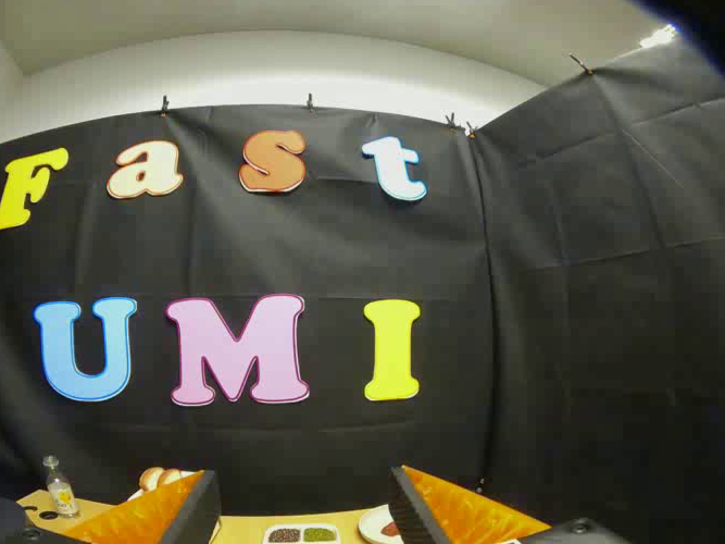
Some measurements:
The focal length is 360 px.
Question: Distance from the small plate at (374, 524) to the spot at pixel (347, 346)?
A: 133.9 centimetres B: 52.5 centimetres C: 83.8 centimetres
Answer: B: 52.5 centimetres

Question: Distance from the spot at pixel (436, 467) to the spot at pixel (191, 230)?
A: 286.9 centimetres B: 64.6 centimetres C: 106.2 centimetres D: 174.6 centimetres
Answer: C: 106.2 centimetres

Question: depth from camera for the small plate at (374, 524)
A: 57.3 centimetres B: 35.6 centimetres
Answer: A: 57.3 centimetres

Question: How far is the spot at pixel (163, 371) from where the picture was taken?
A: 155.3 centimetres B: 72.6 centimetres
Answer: B: 72.6 centimetres

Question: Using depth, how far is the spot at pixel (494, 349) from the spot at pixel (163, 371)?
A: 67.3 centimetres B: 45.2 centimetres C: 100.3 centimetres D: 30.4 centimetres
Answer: C: 100.3 centimetres

